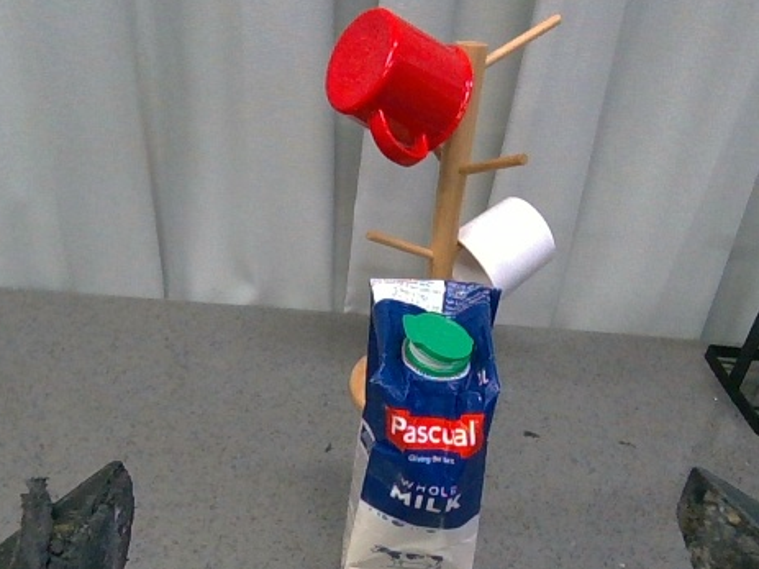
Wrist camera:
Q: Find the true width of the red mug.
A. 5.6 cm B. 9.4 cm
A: B.
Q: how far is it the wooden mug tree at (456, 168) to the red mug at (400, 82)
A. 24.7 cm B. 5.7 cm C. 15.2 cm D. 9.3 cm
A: D.
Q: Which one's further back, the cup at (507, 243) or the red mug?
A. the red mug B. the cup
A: B.
